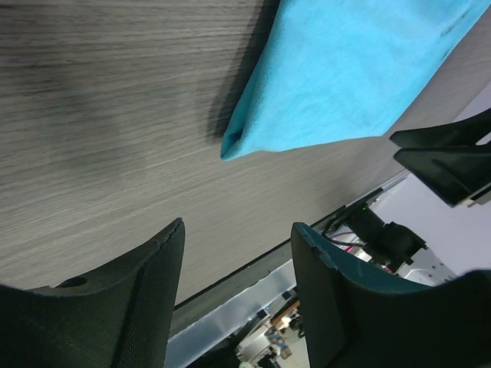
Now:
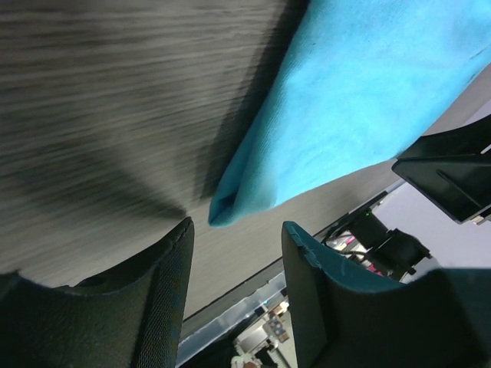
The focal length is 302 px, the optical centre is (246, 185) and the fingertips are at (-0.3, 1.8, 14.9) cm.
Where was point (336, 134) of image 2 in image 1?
[326, 87]
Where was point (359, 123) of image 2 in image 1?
[346, 82]
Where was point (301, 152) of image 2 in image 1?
[297, 95]
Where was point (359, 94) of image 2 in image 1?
[344, 49]
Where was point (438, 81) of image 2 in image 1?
[415, 55]
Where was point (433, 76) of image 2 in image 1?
[410, 47]
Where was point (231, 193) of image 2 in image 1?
[239, 129]
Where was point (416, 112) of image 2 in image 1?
[398, 85]
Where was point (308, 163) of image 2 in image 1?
[303, 110]
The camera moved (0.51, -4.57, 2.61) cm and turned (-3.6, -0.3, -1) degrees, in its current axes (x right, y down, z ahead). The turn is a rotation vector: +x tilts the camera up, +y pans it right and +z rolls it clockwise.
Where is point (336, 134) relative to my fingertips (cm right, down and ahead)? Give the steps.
In image 1: (326, 87)
Lens distortion: small
Without the rotation = (326, 87) rotated by (3.6, 0.3, 1) degrees = (331, 67)
Shift in y = 67 − 134 = -67 px
Pixels from centre = 67 − 185 = -118 px
Depth = (focal length × move down − pixels from centre × move ahead) ÷ shift = (302 × (-4.57) − (-118) × 2.61) ÷ (-67) = (-1380.14 − (-307.98)) ÷ (-67) = -1072.16 ÷ (-67) = 16.0 cm
Right of the camera = (x − centre x) × depth ÷ focal length = (336 − 246) × 16.0 ÷ 302 = 4.8 cm
Down from the camera = (y − centre y) × depth ÷ focal length = (134 − 185) × 16.0 ÷ 302 = -2.7 cm
From the fingertips = (right, down, depth) − fingertips = (4.8, -2.7, 16.0) − (-0.3, 1.8, 14.9) = (5.1, -4.5, 1.1) cm
Between the fingers? no
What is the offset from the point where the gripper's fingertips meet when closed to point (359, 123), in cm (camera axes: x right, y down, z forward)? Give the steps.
In image 1: (346, 82)
Lens distortion: small
Without the rotation = (346, 82) rotated by (3.6, 0.3, 1) degrees = (352, 62)
Shift in y = 62 − 123 = -61 px
Pixels from centre = 62 − 185 = -123 px
Depth = (focal length × move down − pixels from centre × move ahead) ÷ shift = (302 × (-4.57) − (-123) × 2.61) ÷ (-61) = (-1380.14 − (-321.03)) ÷ (-61) = -1059.11 ÷ (-61) = 17.4 cm
Right of the camera = (x − centre x) × depth ÷ focal length = (359 − 246) × 17.4 ÷ 302 = 6.5 cm
Down from the camera = (y − centre y) × depth ÷ focal length = (123 − 185) × 17.4 ÷ 302 = -3.6 cm
From the fingertips = (right, down, depth) − fingertips = (6.5, -3.6, 17.4) − (-0.3, 1.8, 14.9) = (6.8, -5.4, 2.5) cm
Between the fingers? no
